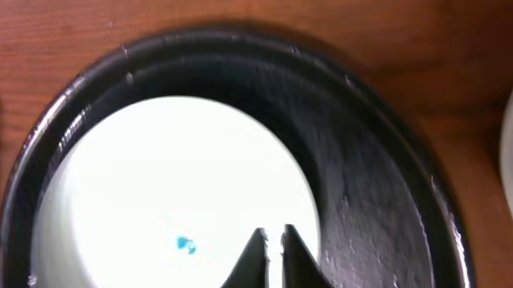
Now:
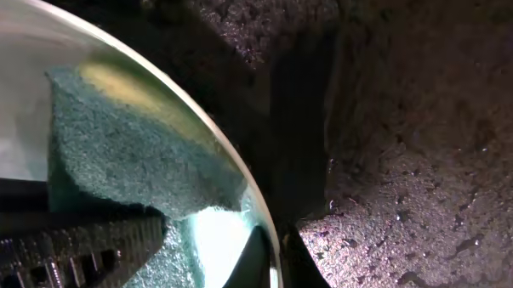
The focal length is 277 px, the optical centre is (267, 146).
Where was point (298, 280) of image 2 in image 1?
on the gripper
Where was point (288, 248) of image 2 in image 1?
on the gripper
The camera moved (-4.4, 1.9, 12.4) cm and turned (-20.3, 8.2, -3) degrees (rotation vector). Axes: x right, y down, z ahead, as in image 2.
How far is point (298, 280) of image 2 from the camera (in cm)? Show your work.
In image 1: it moves with the camera, so can't triangulate
Depth ≈ 6.0 cm
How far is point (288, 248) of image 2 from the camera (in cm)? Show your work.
In image 1: it moves with the camera, so can't triangulate
Depth ≈ 7.5 cm
